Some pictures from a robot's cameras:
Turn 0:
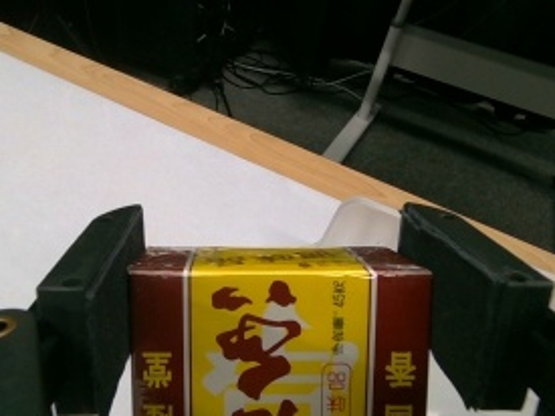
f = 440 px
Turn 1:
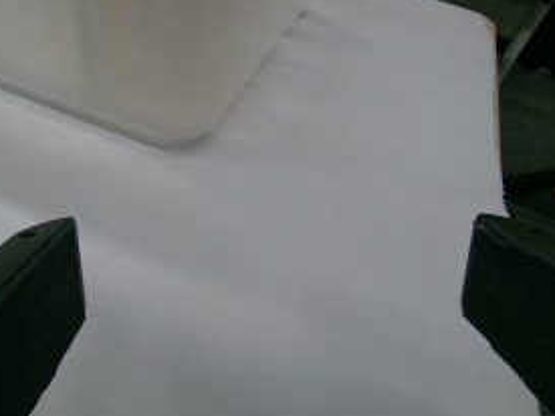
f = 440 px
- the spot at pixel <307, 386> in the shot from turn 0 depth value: 7.8 centimetres.
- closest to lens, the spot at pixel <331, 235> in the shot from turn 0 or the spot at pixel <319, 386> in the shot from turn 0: The spot at pixel <319, 386> in the shot from turn 0.
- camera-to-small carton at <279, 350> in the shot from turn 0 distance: 7.7 centimetres.
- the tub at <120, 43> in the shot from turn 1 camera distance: 15.6 centimetres.
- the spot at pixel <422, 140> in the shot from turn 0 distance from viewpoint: 175.8 centimetres.
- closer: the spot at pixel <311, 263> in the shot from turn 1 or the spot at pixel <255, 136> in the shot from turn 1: The spot at pixel <311, 263> in the shot from turn 1.
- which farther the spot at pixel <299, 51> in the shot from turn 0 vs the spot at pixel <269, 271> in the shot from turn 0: The spot at pixel <299, 51> in the shot from turn 0.
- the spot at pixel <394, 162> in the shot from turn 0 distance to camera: 161.1 centimetres.
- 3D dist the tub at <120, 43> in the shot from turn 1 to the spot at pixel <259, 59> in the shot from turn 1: 9.6 centimetres.
